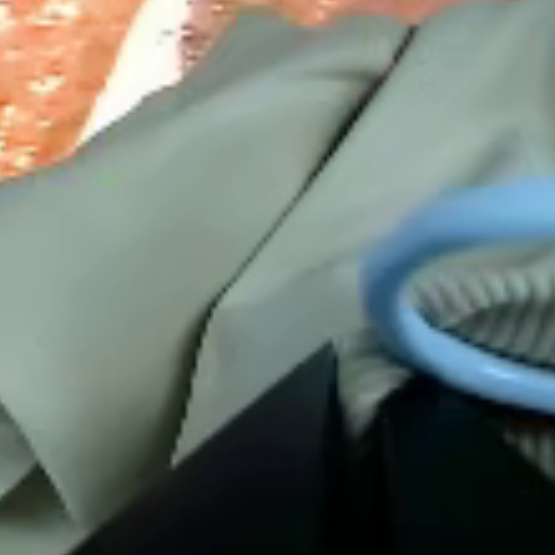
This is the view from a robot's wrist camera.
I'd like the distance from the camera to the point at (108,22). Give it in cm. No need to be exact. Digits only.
39
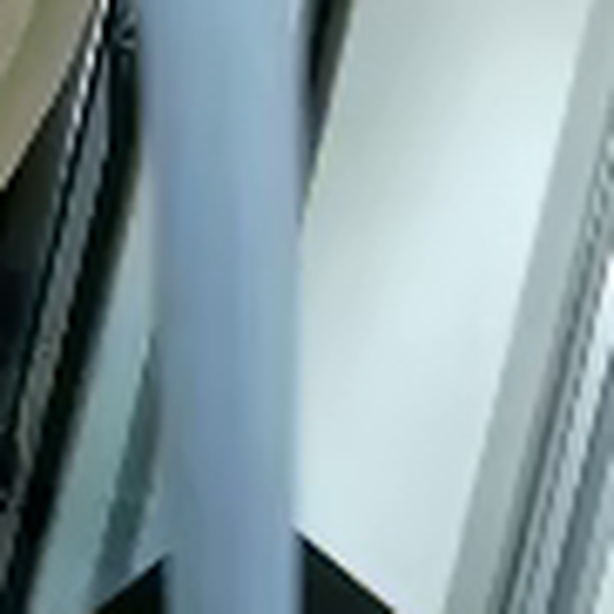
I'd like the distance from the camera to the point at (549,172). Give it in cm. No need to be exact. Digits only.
41
